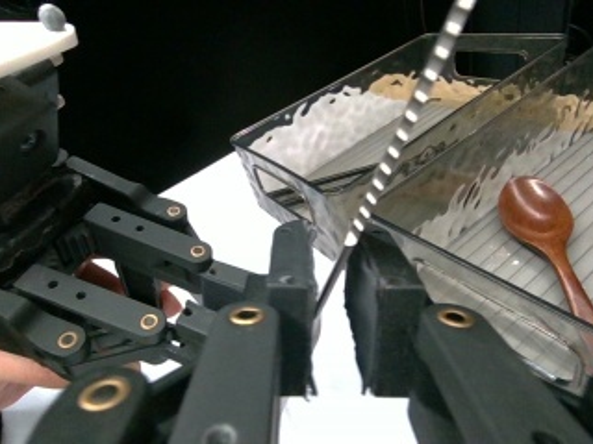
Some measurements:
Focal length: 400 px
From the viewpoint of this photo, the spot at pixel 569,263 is 25.0 centimeters away.
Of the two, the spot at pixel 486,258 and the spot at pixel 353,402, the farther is the spot at pixel 486,258.
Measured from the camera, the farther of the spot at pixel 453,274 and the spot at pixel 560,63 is the spot at pixel 560,63.
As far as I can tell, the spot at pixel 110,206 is 16.1 centimeters from the camera.
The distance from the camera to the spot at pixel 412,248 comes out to 20.4 centimeters.
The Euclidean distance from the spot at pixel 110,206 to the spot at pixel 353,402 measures 16.3 centimeters.
